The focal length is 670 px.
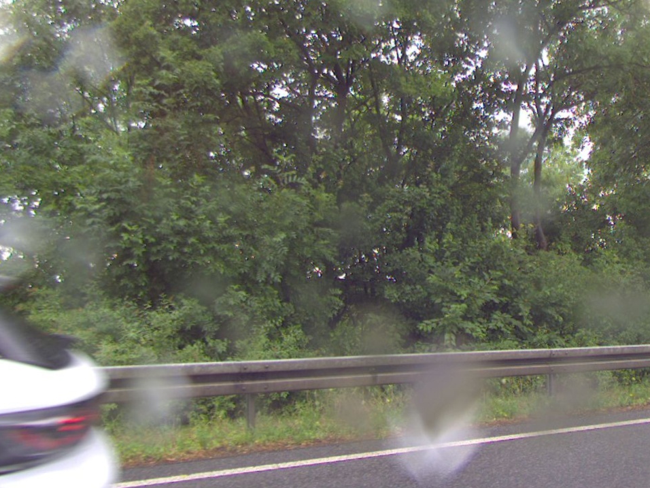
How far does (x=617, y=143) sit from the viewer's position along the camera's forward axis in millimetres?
18257

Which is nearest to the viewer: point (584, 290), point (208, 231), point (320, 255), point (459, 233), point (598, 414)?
point (598, 414)

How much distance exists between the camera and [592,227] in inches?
611

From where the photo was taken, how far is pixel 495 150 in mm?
13546

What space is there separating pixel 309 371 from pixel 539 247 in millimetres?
8453

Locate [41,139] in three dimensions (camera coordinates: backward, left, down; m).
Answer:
(-10.90, 4.37, -1.55)

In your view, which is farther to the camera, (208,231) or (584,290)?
(584,290)

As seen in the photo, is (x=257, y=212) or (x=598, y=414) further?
(x=257, y=212)

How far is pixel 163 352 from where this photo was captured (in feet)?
7.13

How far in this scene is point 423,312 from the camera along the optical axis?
1132 cm

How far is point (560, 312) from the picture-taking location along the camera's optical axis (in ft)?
37.4

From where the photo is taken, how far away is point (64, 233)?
10138 mm

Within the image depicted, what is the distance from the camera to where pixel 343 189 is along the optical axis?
469 inches

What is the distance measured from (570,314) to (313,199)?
16.0 ft

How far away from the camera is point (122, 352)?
216 cm

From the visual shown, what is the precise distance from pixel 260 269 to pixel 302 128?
9.61 ft

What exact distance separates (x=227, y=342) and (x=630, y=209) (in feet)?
47.7

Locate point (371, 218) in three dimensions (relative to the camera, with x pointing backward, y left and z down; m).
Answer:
(-10.46, -0.74, -0.37)

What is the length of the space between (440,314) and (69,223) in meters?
5.51

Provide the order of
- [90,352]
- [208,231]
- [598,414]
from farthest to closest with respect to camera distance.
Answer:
[208,231]
[598,414]
[90,352]

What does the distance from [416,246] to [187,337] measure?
9.84 meters

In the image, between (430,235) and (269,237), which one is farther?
(430,235)

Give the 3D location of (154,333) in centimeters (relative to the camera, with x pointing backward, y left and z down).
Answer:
(-215, 54, 27)
